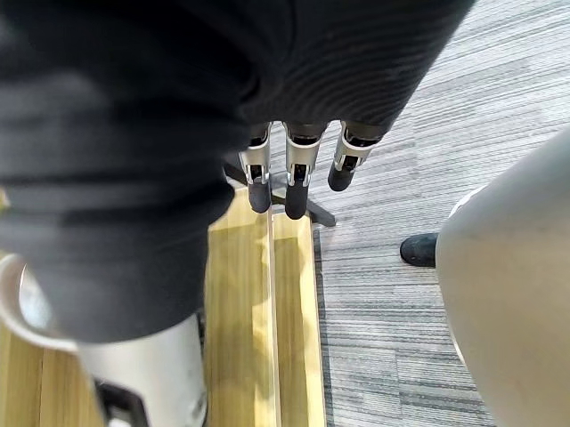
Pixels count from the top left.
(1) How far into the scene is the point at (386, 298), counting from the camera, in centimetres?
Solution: 53.6 cm
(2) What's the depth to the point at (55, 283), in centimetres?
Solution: 4.4 cm
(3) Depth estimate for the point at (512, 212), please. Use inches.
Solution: 4.8 in
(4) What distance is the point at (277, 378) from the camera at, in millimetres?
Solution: 352 mm
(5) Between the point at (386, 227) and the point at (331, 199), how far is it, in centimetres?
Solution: 13.6 cm
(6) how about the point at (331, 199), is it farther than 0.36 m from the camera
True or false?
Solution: True
